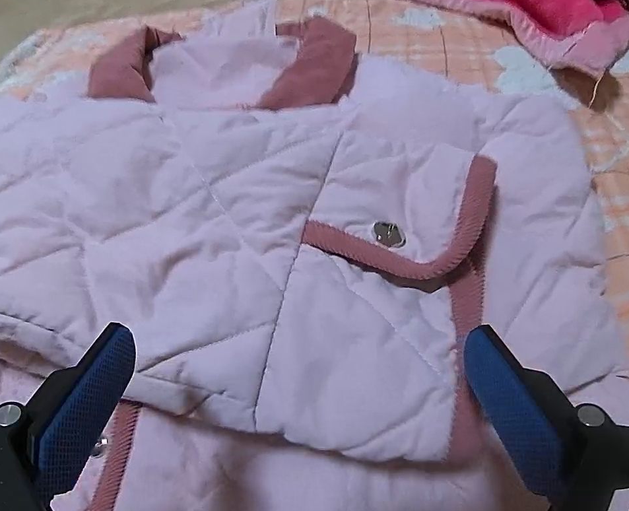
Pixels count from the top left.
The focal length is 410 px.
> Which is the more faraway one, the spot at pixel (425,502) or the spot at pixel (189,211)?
spot at pixel (189,211)
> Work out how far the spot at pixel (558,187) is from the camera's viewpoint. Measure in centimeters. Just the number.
18.3
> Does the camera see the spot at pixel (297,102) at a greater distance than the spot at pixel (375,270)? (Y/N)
Y
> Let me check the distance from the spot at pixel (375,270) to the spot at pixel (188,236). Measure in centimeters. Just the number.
7.6
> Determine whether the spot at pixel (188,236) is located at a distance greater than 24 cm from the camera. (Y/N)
N
